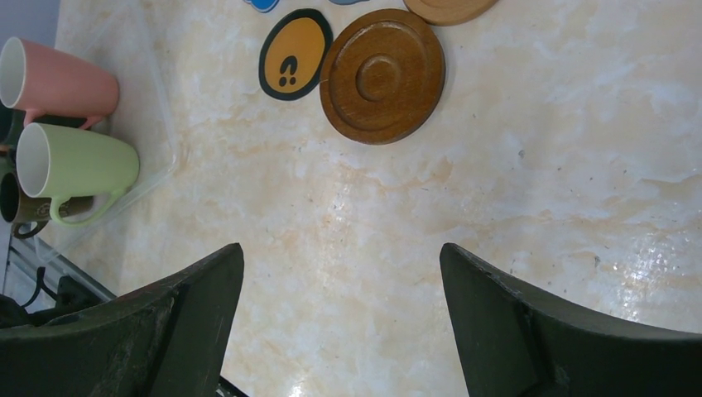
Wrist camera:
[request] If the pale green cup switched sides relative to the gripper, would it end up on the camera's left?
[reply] No
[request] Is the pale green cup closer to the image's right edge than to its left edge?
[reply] No
